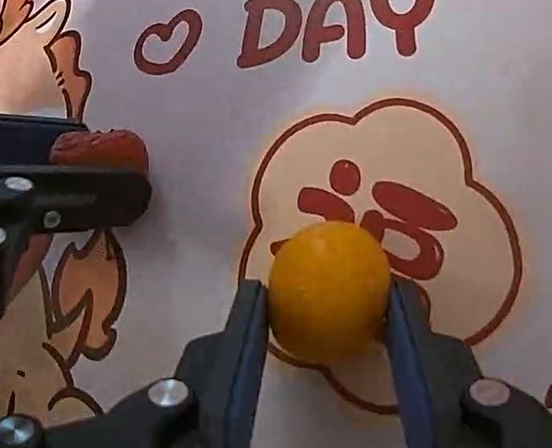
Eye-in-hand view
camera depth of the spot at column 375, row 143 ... 151 mm
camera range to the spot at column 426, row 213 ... 140 mm
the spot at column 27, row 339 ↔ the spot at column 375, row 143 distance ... 143 mm
